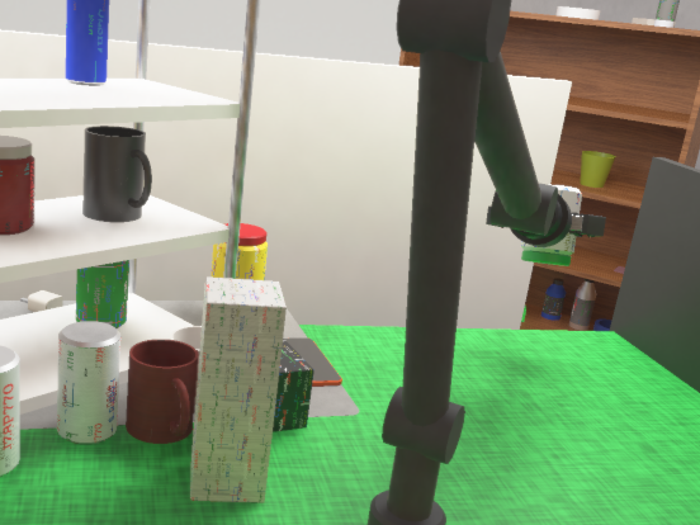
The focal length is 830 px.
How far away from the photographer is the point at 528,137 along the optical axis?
5.445 ft

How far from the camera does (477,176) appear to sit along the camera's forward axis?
1658 millimetres

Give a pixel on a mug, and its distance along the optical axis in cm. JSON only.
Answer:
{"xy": [161, 391], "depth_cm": 88.4}

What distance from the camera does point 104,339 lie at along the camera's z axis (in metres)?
0.857

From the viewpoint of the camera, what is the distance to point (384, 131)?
1.577 metres

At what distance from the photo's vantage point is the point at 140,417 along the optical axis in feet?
2.942

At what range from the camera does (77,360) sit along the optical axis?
0.844 metres

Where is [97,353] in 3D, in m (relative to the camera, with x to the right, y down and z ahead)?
(-0.265, 0.095, 0.846)

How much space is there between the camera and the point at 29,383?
0.954 metres

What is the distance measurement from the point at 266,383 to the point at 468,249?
3.228 ft

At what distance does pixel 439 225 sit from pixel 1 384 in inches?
17.69

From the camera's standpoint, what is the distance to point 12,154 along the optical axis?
0.921 m

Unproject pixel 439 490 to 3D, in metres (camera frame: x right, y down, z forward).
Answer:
(0.095, 0.245, 0.901)
